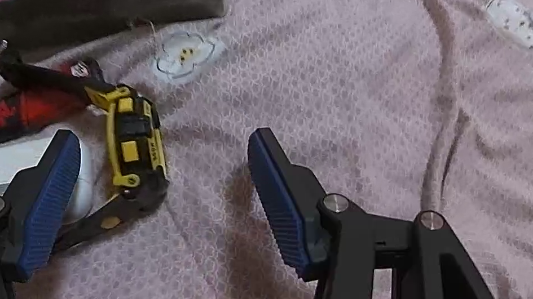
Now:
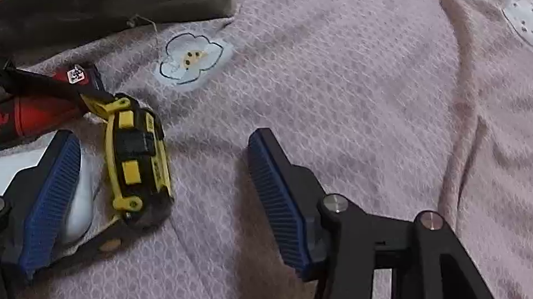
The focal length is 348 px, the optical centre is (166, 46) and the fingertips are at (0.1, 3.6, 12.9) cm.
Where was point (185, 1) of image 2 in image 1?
[180, 3]
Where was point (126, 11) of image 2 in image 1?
[125, 12]
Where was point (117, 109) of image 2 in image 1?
[117, 97]
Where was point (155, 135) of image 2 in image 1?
[152, 121]
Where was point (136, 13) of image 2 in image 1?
[135, 14]
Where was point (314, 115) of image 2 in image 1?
[299, 106]
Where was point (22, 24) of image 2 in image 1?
[28, 24]
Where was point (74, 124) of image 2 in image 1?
[77, 118]
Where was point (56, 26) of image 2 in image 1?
[60, 25]
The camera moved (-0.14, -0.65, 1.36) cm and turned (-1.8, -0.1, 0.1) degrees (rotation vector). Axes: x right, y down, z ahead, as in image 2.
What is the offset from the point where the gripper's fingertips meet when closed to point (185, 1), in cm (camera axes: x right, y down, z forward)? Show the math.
Same point in image 1: (180, 3)
Lens distortion: small
Corrected for the turn = (180, 3) rotated by (1.8, 0.1, -0.1) degrees = (181, -8)
Disparity in y = -8 − 1 = -9 px, too small to triangulate
Estimated depth ≈ 15.7 cm
Right of the camera = (x − centre x) × depth ÷ focal length = (185 − 166) × 15.7 ÷ 348 = 0.9 cm
Down from the camera = (y − centre y) × depth ÷ focal length = (1 − 46) × 15.7 ÷ 348 = -2.0 cm
From the fingertips = (right, down, depth) − fingertips = (0.9, -2.0, 15.7) − (0.1, 3.6, 12.9) = (0.8, -5.6, 2.8) cm
Is that point where the fingertips would close? no
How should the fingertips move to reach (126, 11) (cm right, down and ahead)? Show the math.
Same point in image 1: (125, 12)
Lens distortion: small
Corrected for the turn = (125, 12) rotated by (1.8, 0.1, -0.1) degrees = (125, 1)
Disparity in y = 1 − 11 = -10 px
Pixels from centre = 1 − 46 = -45 px
Depth = (focal length × move down − pixels from centre × move ahead) ÷ disparity = (348 × (-0.65) − (-45) × 1.36) ÷ (-10) = (-226.2 − (-61.2)) ÷ (-10) = -165 ÷ (-10) = 16.5 cm
Right of the camera = (x − centre x) × depth ÷ focal length = (126 − 166) × 16.5 ÷ 348 = -1.9 cm
Down from the camera = (y − centre y) × depth ÷ focal length = (11 − 46) × 16.5 ÷ 348 = -1.7 cm
From the fingertips = (right, down, depth) − fingertips = (-1.9, -1.7, 16.5) − (0.1, 3.6, 12.9) = (-2.0, -5.3, 3.6) cm
Is that point where the fingertips would close? no
